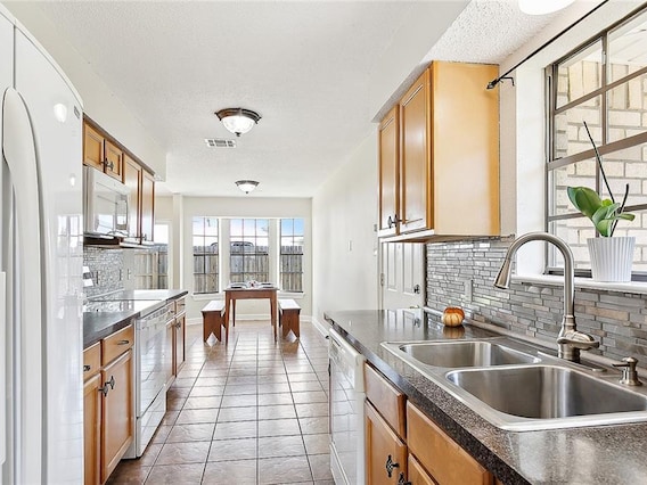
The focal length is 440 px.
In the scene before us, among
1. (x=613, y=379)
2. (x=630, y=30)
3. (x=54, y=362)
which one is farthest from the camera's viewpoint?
(x=630, y=30)

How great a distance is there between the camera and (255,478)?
2509 mm

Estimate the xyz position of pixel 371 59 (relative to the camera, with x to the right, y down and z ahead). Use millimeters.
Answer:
(274, -1032, 2508)

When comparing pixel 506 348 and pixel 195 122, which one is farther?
pixel 195 122

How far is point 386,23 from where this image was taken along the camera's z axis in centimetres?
213

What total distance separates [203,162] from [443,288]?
3618mm

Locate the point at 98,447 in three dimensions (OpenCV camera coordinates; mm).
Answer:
(-1092, 998, 2167)

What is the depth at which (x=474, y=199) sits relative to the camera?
6.48ft

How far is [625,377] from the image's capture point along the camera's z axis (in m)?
1.18

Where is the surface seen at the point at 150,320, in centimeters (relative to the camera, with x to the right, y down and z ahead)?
(-119, 54, 307)

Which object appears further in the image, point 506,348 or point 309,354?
point 309,354

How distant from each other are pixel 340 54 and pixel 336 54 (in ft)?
0.06

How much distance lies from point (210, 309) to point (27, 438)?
5.82m

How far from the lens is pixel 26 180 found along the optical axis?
811 millimetres

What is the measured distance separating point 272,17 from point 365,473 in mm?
2041

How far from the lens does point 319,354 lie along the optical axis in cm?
554

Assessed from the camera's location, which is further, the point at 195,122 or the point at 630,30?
the point at 195,122

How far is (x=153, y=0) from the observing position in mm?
1955

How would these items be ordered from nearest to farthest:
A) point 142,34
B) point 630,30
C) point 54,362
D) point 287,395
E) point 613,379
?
point 54,362 → point 613,379 → point 630,30 → point 142,34 → point 287,395

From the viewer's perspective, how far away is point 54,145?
0.96 metres

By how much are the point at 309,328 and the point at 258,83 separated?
548cm

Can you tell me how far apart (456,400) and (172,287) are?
7.56 m

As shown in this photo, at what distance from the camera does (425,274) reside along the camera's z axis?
285 centimetres
